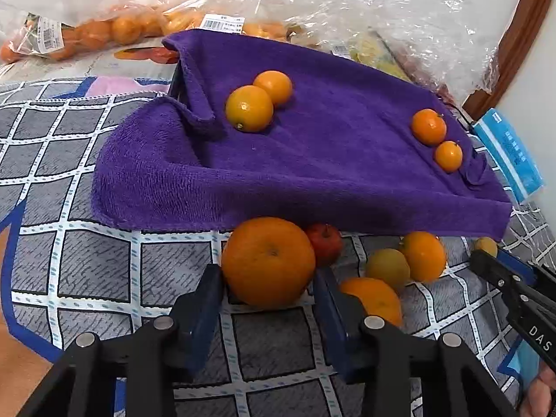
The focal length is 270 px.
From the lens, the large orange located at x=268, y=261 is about 107 millimeters away.
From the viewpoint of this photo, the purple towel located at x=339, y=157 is 203 millimeters away.
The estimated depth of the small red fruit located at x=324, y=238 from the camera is 134 millimeters.
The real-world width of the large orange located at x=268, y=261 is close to 39 millimeters.
